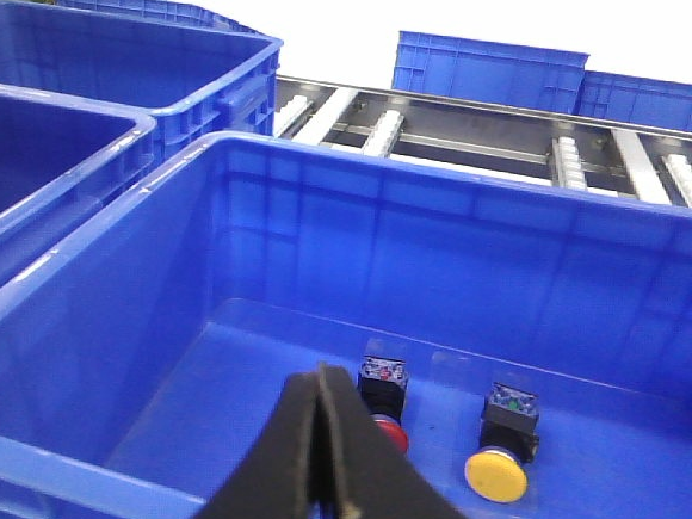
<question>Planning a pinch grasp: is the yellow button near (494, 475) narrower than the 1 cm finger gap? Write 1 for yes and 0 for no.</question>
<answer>0</answer>
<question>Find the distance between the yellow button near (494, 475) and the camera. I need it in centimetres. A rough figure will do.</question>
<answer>Approximately 37 cm.</answer>
